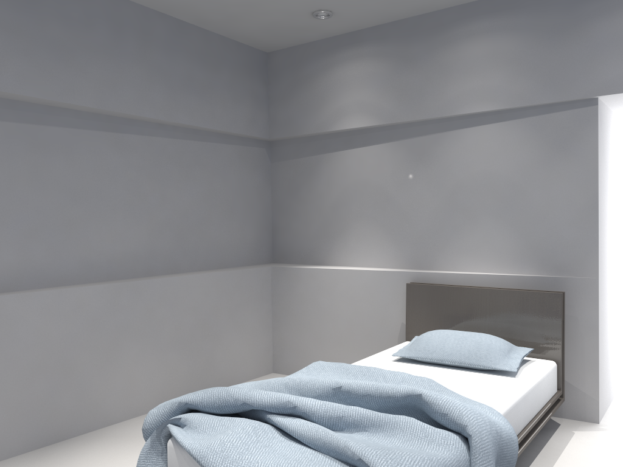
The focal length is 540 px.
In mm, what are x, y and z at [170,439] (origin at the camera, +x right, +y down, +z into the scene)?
(-564, 821, 2150)

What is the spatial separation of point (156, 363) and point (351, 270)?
1561mm

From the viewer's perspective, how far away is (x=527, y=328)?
3.34m

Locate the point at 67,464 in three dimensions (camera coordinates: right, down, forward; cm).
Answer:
(-130, 123, 287)

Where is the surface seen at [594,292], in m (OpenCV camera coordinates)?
(1.74, 0.36, 3.31)

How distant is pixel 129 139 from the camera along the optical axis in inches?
146

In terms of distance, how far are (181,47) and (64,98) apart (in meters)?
1.05

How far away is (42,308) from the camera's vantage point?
3.10 meters

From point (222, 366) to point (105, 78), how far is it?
2.22 m

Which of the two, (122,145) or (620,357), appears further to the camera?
(620,357)

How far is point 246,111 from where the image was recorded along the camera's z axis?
14.7 feet

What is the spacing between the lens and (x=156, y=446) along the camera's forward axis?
7.29 ft

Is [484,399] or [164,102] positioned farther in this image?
[164,102]

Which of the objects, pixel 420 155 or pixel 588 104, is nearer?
pixel 588 104

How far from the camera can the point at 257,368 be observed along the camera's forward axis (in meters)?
4.41

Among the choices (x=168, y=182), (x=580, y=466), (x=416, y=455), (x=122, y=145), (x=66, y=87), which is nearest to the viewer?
(x=416, y=455)

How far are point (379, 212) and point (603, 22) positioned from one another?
1.91 m

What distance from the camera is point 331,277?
4.24 metres

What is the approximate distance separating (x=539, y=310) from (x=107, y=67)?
309cm

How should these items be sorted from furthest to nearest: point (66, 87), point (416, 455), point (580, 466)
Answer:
point (66, 87)
point (580, 466)
point (416, 455)

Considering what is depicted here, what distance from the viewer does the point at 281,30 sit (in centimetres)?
415

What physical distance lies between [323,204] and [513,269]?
162cm

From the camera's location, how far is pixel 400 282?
3.95 meters
